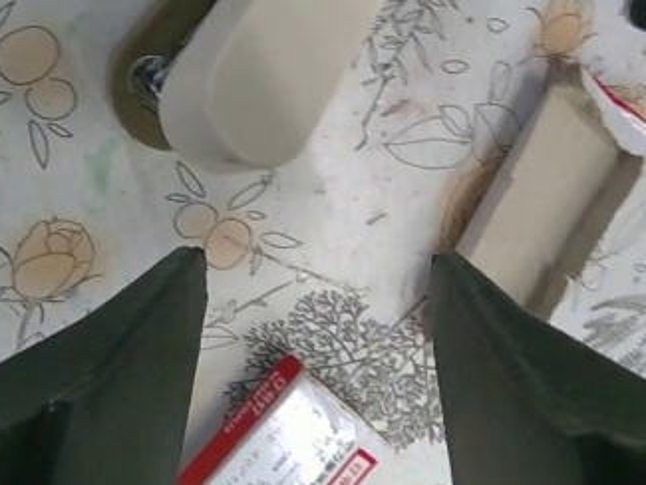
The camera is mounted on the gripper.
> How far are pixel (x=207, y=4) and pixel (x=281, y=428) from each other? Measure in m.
approx. 0.099 meters
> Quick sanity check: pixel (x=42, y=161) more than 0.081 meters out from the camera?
yes
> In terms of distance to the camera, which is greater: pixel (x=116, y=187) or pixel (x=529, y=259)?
pixel (x=529, y=259)
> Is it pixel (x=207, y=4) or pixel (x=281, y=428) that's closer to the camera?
pixel (x=207, y=4)
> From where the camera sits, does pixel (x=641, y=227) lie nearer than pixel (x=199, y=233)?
no
